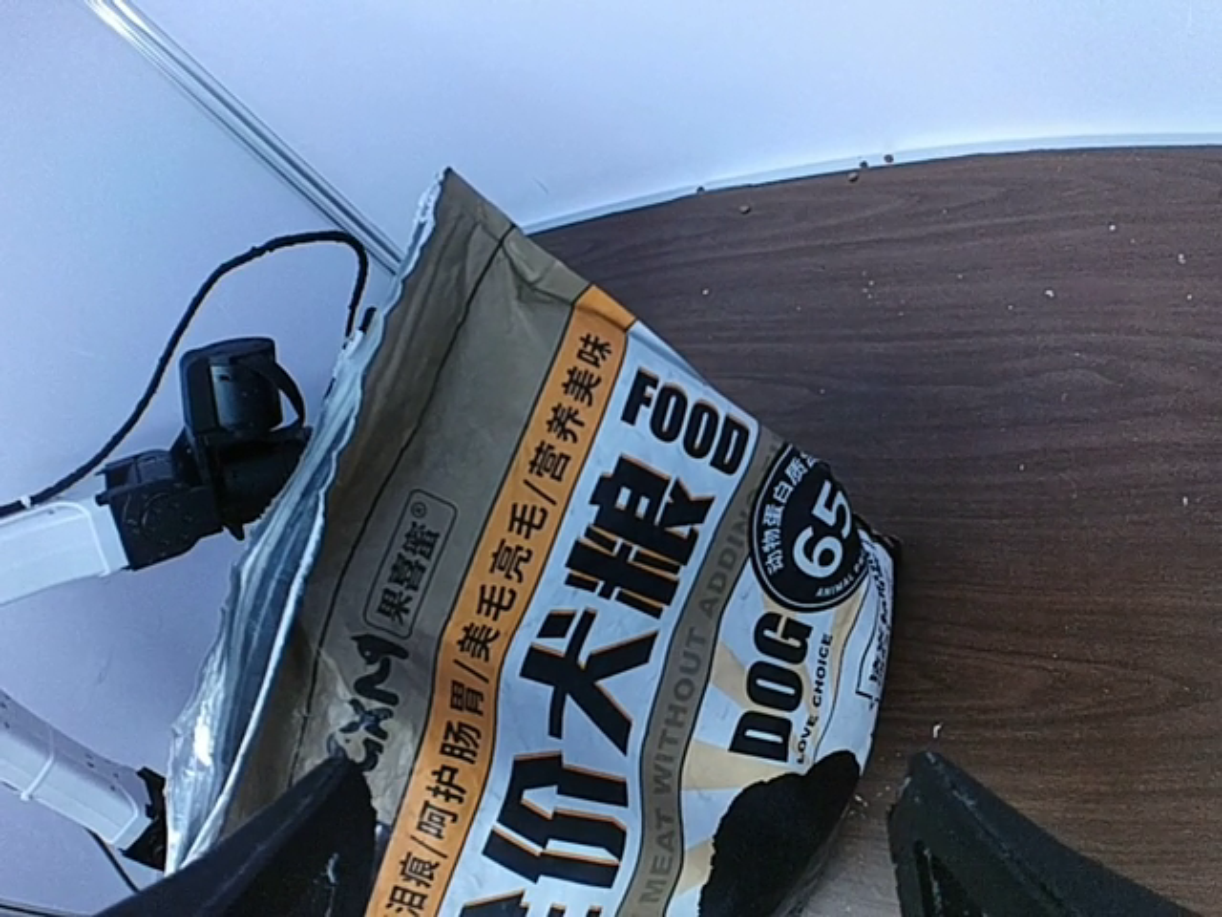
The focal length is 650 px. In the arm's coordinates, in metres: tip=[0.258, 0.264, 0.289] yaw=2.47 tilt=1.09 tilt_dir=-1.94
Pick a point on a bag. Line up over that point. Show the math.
Bag: pixel (545, 587)
Going straight down, the gripper lands at: (887, 806)
Offset right in the picture ≈ -0.051 m
Offset up in the picture ≈ 0.064 m
Picture right, in the arm's axes = (cos(yaw), sin(yaw)) = (cos(2.47), sin(2.47)) = (-0.783, 0.622)
Picture up, in the arm's axes = (-sin(yaw), cos(yaw)) = (-0.622, -0.783)
Move = offset right × picture right + offset up × picture up = -0.051 × (-0.783, 0.622) + 0.064 × (-0.622, -0.783) = (0.000, -0.082) m
Goal = tip + move = (0.258, 0.264) + (0.000, -0.082) = (0.258, 0.182) m
Distance to move = √(0.000² + (-0.082)²) = 0.082 m
Lined up already (within 0.02 m)? 0.082 ≥ 0.02, so no
